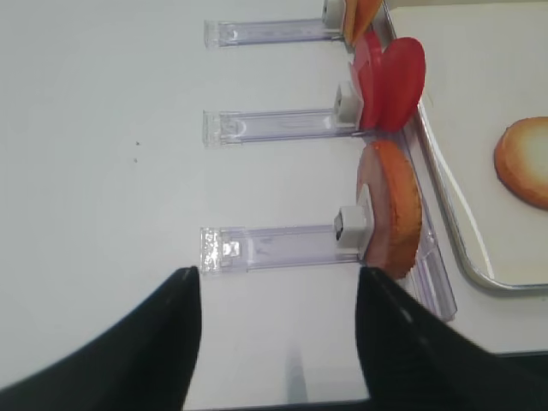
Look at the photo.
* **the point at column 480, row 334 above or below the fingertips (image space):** below
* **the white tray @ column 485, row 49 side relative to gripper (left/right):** right
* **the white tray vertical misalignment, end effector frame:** up by 41mm
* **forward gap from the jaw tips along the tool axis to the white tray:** 373mm
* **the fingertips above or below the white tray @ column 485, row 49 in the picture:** below
